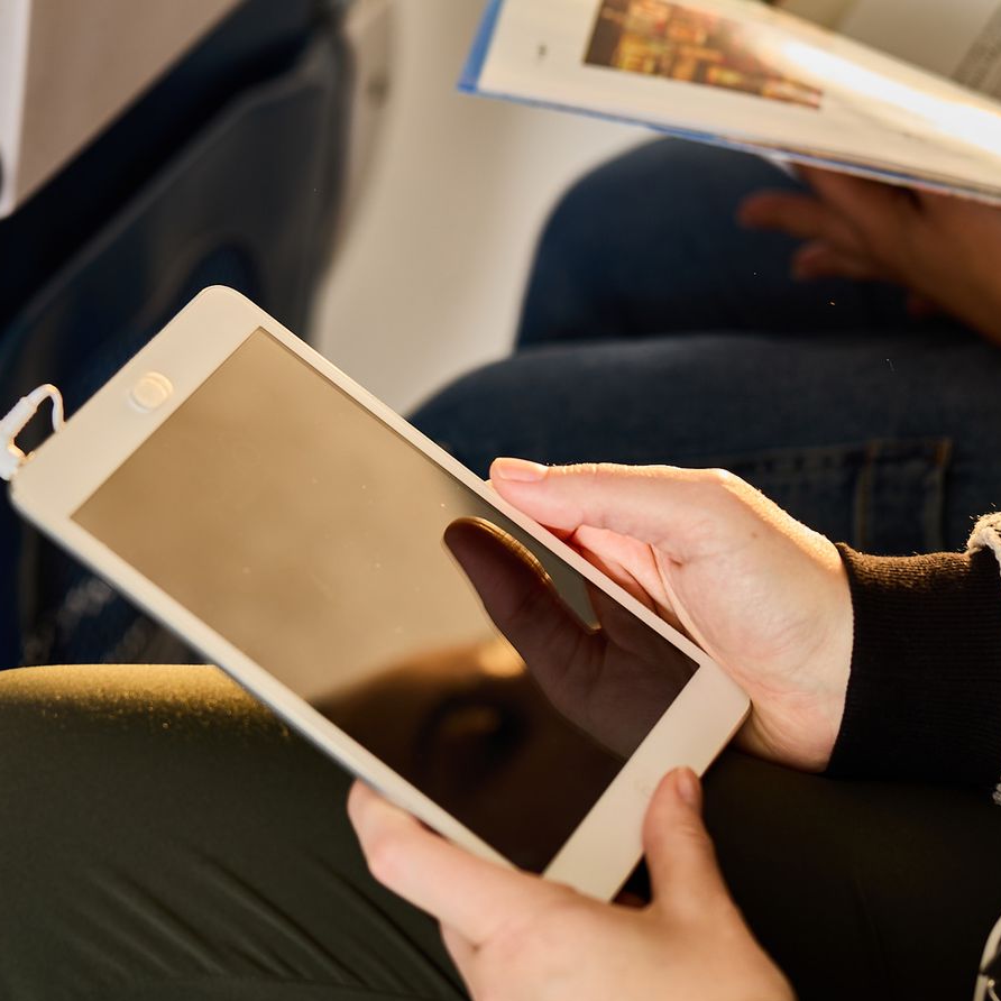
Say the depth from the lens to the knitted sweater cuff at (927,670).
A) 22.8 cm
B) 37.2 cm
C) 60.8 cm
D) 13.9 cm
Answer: C)
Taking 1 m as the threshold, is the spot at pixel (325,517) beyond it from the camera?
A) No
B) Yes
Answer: A)
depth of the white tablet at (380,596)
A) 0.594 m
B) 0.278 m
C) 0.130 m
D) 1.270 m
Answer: A)
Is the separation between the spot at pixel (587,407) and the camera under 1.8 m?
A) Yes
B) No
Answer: A)
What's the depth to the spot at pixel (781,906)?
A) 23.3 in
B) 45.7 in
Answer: A)
